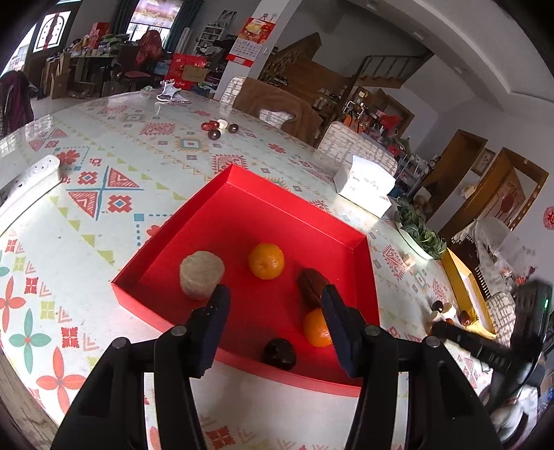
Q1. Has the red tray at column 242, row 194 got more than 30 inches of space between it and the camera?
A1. no

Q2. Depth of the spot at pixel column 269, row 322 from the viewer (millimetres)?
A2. Estimated at 182 millimetres.

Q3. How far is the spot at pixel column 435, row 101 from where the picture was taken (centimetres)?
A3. Somewhere near 298.9 centimetres.

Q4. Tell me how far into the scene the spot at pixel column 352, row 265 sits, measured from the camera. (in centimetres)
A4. 30.1 centimetres, roughly.

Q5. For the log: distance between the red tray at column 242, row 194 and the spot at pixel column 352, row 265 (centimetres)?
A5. Just about 19.3 centimetres.

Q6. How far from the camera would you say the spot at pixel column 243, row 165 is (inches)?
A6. It's roughly 14.9 inches from the lens.

